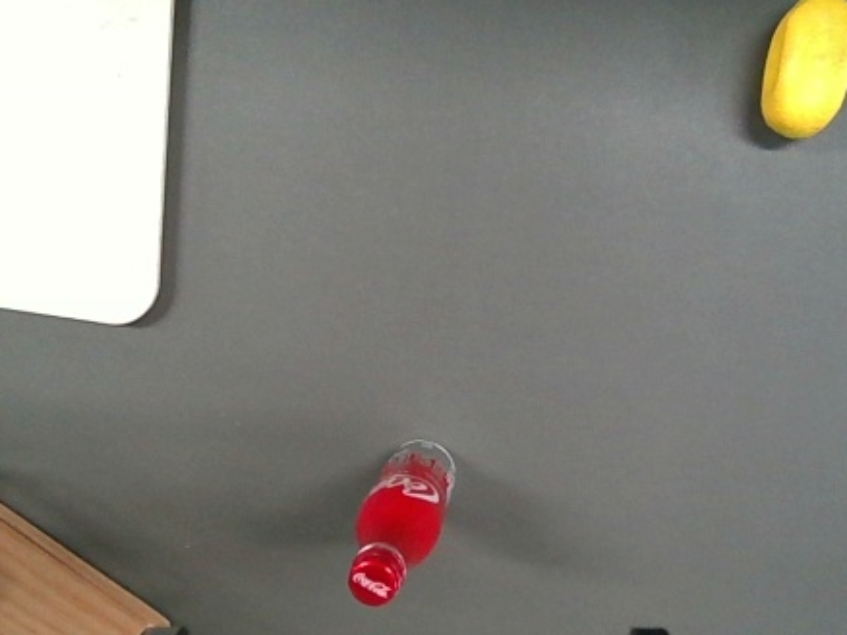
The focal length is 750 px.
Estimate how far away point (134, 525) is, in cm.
60.5
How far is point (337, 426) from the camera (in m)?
0.574
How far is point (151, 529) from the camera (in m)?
0.604
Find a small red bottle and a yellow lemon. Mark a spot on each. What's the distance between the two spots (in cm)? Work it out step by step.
Small red bottle: pixel (403, 512), depth ≈ 44.5 cm
Yellow lemon: pixel (811, 57), depth ≈ 44.8 cm
Offset in the image plane ≈ 36.9 cm
Depth offset = 44.8 − 44.5 = 0.3 cm
Total distance = √(offset in the image plane² + depth offset²) = √(36.9² + 0.3²) = 36.9 cm
